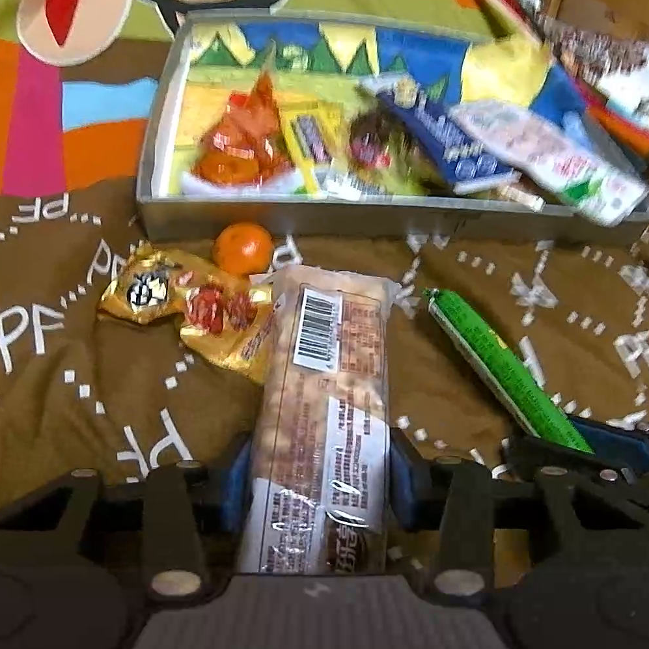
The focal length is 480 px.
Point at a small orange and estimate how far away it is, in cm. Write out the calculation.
Location: (243, 247)
Edges: (214, 241), (272, 257)
Span in pixels = sqrt((272 - 214)^2 + (257 - 241)^2) = 60 px
Real span ≈ 3.2 cm
Depth = focal length * real span / span in pixels = 480 * 3.2 / 60 = 25.6 cm
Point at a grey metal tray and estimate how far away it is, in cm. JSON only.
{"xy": [333, 217], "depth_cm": 26.3}
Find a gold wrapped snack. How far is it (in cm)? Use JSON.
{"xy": [191, 310], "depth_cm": 21.2}
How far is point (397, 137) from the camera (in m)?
0.323
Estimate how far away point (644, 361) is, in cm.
23.3
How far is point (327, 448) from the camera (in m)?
0.128
